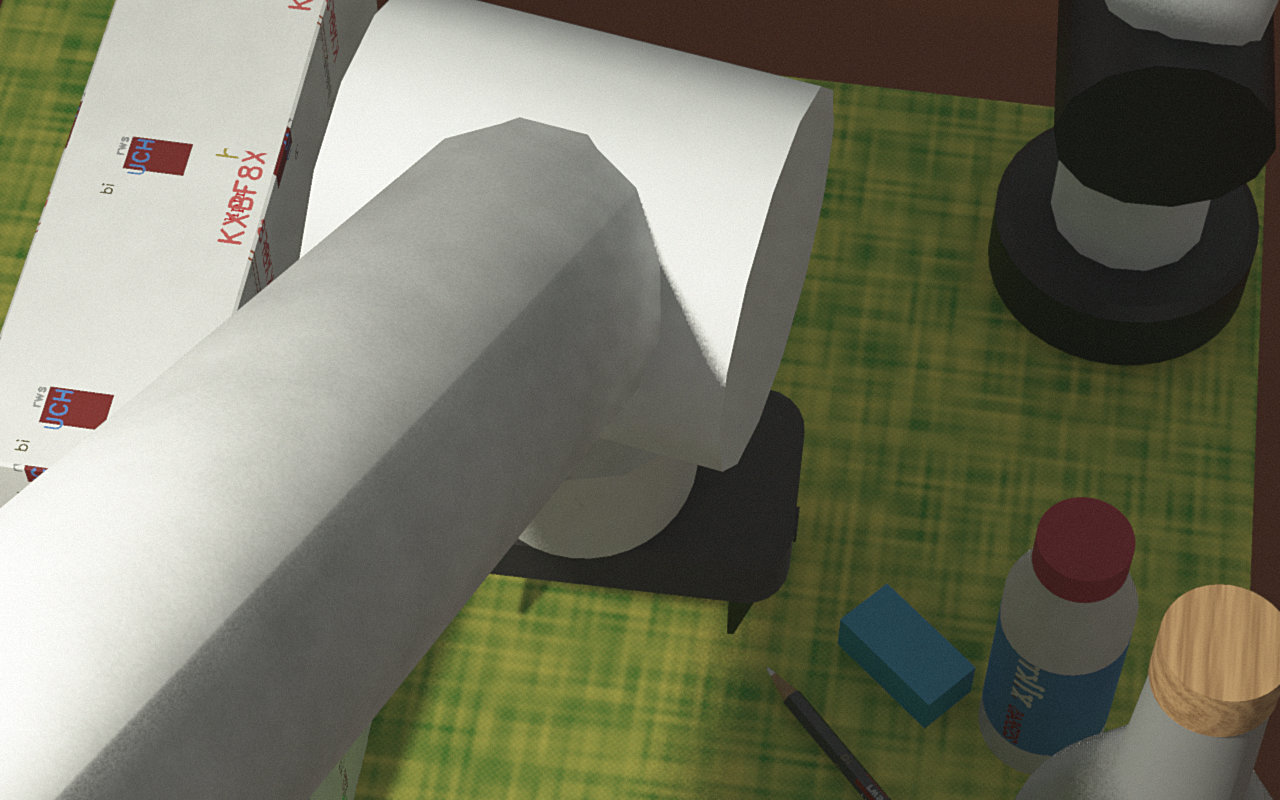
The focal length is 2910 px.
**How much more remote from the camera is point (811,525) than point (1082,550)? Reply in plain English.**
I'd say 0.142 m.

**The block at (906,655) — depth? Reply in plain English.**
0.973 m or so.

**Of point (284,134) and point (1169,178), which has the smaller depth? Reply in plain English.**
Closer: point (284,134)

**What is the Euclidean distance between the bottle at (1060,635) and point (1082,550)? Reply in plain English.**
It comes to 0.032 m.

**Give me the range from the camera to the bottle at (1060,635). Reply in plain English.**
The depth is 0.895 m.

**does the camera sit more than 1.5 m from point (1197,154)**
no

